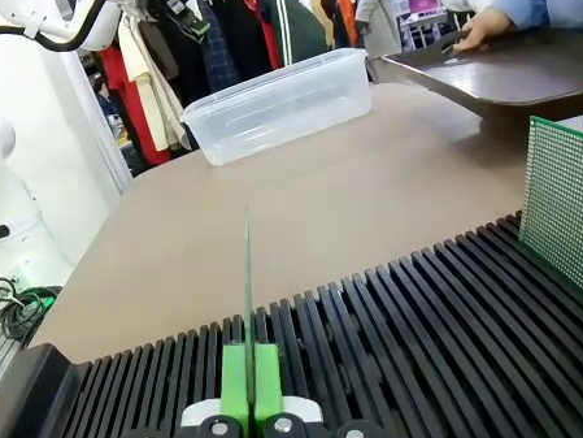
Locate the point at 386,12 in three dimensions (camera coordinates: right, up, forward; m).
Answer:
(0.697, 1.469, 3.084)

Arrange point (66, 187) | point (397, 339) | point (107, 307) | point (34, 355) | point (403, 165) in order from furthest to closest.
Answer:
point (66, 187)
point (403, 165)
point (107, 307)
point (34, 355)
point (397, 339)

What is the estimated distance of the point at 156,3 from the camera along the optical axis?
0.76 meters

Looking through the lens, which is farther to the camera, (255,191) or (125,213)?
(125,213)

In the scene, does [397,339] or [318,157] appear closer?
[397,339]

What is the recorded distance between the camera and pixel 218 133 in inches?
29.08

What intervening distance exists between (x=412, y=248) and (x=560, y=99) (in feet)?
0.58

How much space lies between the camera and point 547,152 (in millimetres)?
227

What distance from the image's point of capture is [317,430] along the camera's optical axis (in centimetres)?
10.6

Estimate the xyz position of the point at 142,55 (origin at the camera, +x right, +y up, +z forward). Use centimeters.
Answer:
(-61.7, 70.0, 183.0)

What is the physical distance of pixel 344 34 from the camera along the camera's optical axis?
3445 millimetres

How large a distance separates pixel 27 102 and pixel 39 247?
1.20 metres

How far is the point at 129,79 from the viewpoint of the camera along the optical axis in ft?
6.07

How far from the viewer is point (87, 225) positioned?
1923 millimetres

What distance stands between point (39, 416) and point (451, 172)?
1.328ft

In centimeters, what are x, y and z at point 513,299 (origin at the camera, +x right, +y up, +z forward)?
(11.6, -4.0, 22.2)

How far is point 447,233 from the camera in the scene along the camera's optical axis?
335mm

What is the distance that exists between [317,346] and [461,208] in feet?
0.64

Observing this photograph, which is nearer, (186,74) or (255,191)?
(255,191)

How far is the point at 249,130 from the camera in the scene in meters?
0.74

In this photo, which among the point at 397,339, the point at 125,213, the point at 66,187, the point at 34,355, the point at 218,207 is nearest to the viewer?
the point at 397,339

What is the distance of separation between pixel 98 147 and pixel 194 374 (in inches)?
77.80

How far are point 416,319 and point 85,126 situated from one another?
200.7cm
